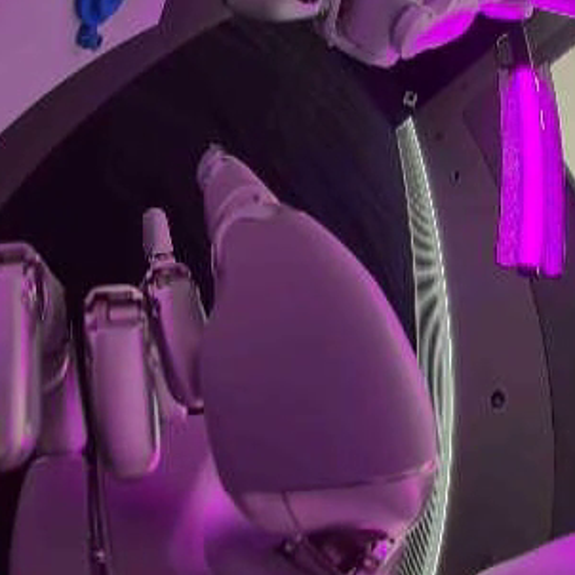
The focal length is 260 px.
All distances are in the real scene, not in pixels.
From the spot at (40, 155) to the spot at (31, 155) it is 0.8 inches.
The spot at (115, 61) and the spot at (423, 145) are 93.6 inches apart.
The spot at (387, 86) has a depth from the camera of 84.3 inches.
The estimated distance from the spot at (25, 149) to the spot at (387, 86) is 108.5 inches.
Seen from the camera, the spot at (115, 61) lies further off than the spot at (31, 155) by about 2.5 inches.
